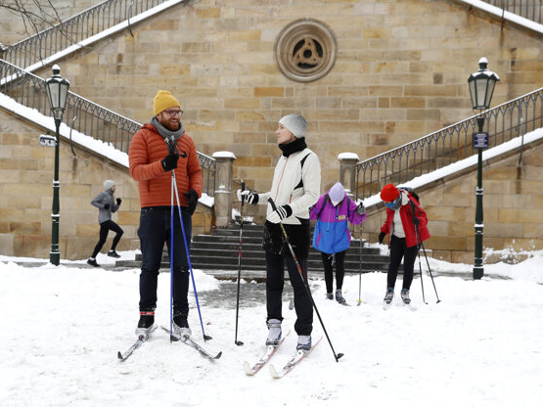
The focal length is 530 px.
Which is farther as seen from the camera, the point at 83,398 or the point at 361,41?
the point at 361,41

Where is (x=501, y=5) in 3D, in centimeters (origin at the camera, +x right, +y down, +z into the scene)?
(674, -581, 1555)

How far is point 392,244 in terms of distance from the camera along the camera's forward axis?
7.14 meters

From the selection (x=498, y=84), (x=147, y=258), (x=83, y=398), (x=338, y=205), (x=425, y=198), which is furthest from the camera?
(x=498, y=84)

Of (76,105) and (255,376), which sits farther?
(76,105)

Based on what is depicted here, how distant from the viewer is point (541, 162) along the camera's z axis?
11688 millimetres

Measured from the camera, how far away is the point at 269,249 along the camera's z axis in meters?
4.61

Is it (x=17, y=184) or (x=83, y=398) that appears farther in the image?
(x=17, y=184)

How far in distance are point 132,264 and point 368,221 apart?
5.41 m

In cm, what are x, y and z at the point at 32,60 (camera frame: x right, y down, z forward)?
(-805, -483, 1768)

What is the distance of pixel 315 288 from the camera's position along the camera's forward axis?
8526 mm

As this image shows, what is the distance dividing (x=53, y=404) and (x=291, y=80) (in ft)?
44.9

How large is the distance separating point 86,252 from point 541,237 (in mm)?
10853

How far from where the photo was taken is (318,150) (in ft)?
51.2

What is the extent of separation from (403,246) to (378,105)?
9157 mm

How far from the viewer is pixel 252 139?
630 inches

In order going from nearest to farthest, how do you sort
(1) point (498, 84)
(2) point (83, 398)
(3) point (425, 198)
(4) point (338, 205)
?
(2) point (83, 398), (4) point (338, 205), (3) point (425, 198), (1) point (498, 84)

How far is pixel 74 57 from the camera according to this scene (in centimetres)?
1642

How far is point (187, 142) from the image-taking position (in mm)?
4893

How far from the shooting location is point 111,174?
1297 cm

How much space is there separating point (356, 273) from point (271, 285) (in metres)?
6.22

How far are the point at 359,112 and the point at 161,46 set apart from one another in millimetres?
6347

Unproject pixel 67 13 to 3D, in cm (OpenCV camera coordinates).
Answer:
(-779, -728, 2007)
